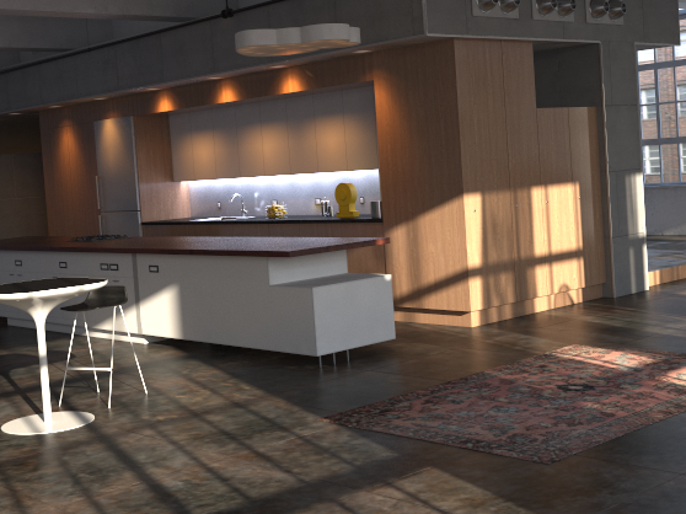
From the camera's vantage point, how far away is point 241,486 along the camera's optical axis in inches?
222

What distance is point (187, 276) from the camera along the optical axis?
9.90 meters

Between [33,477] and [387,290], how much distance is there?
392cm

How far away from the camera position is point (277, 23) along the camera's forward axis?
436 inches

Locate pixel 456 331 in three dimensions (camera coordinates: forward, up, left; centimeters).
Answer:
(1016, -69, -105)

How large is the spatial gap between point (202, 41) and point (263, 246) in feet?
12.0

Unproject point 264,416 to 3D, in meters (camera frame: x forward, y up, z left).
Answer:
(7.20, -1.05, 0.51)

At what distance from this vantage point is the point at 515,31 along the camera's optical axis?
10.5 metres

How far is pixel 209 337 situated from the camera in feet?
32.0

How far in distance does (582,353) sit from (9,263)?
698cm

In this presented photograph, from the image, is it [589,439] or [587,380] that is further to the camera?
[587,380]

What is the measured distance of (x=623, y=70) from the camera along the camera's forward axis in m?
11.8

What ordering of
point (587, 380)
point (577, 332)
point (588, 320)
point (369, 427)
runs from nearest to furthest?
point (369, 427) < point (587, 380) < point (577, 332) < point (588, 320)

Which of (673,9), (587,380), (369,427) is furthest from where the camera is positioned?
(673,9)

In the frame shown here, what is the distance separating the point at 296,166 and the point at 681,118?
28.7 ft

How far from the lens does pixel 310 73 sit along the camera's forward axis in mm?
11532

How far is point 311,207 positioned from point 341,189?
3.76 ft

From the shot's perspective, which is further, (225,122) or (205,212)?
(205,212)

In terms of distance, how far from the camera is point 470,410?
6.97m

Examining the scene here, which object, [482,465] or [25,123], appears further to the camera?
[25,123]

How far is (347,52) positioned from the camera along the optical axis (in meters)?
10.7

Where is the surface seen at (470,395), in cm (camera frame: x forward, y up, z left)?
(738, -93, -85)

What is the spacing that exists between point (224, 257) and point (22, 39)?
6.53m
